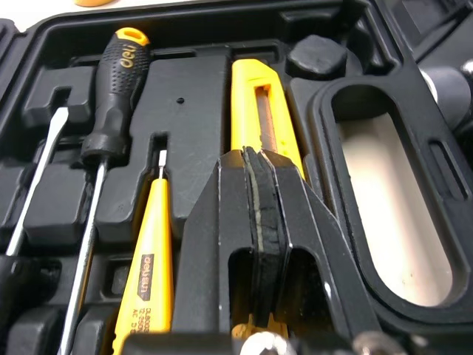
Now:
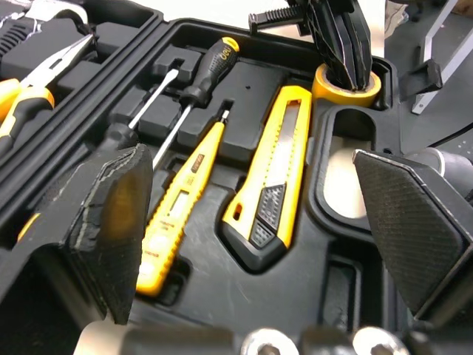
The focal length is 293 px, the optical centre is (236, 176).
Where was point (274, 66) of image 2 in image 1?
[207, 46]
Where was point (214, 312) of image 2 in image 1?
out of view
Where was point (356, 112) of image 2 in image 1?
[358, 89]
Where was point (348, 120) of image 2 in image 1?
[348, 103]
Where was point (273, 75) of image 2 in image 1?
[212, 64]
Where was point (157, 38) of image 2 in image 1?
[15, 66]
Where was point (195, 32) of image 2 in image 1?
[76, 33]
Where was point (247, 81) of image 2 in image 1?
[177, 90]
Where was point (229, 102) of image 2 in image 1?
[161, 137]
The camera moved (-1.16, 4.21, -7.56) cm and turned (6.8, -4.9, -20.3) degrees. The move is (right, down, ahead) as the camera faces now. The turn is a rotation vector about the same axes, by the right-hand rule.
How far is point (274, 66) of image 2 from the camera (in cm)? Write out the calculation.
Match in image 1: (207, 46)
Lens distortion: small
With the camera's turn undone = (207, 46) rotated by (-6.8, 4.9, 20.3) degrees = (271, 87)
Disparity in y = 87 - 66 = 21 px
Pixels from centre = 87 - 176 = -89 px
Depth = (focal length × move down - pixels from centre × move ahead) / disparity = (293 × 4.21 - (-89) × (-7.56)) / 21 = (1233.53 - 672.84) / 21 = 560.69 / 21 = 26.7 cm
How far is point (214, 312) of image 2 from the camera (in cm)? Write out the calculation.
Match in image 1: out of view, so can't triangulate
Estimated depth ≈ 12.3 cm
